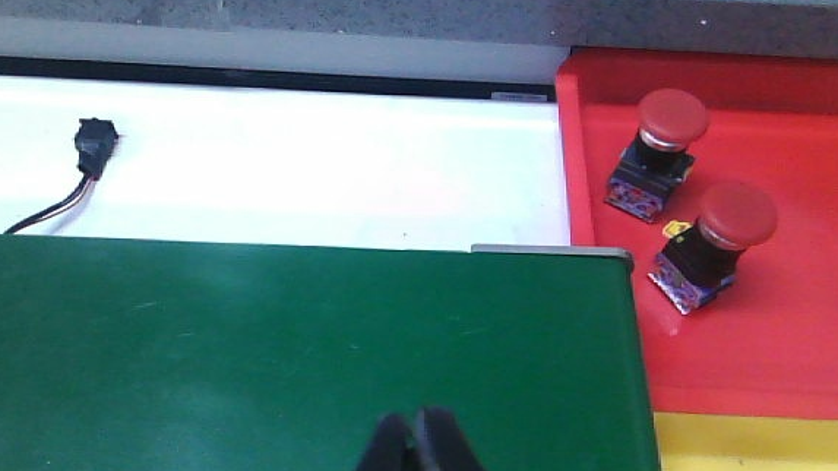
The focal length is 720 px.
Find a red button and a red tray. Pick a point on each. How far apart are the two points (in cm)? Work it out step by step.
Red button: at (673, 116), depth ≈ 38.4 cm
Red tray: at (784, 345), depth ≈ 39.7 cm
Difference across the image ≈ 13.9 cm
Depth difference = 39.7 - 38.4 = 1.3 cm
Total distance = √(difference across the image² + depth difference²) = √(13.9² + 1.3²) = 14.0 cm
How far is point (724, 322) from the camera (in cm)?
40.4
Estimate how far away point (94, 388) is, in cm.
30.4
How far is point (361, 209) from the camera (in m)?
0.444
